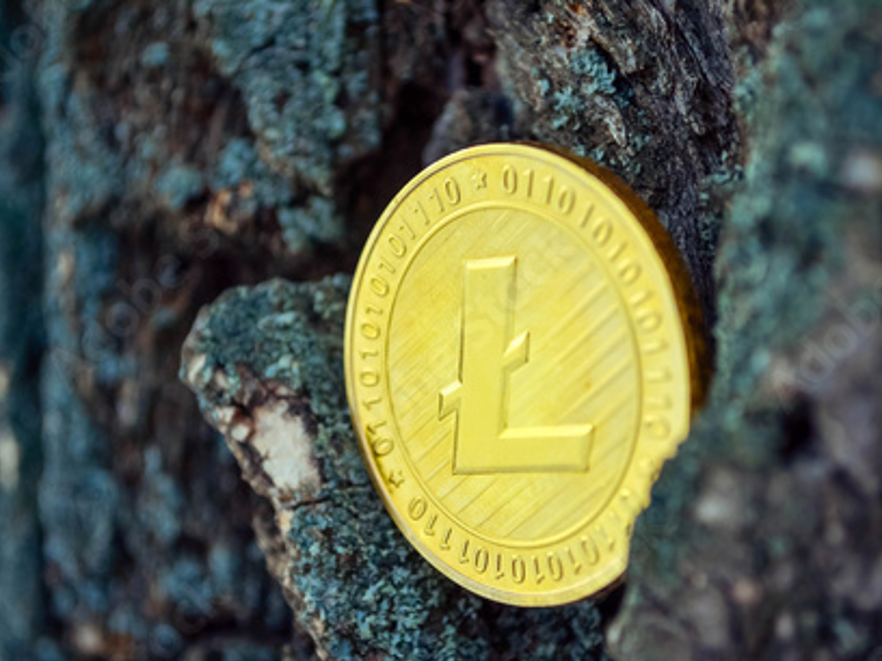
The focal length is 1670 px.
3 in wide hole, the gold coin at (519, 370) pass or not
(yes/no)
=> Yes.
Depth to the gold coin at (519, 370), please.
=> 5.6 in.
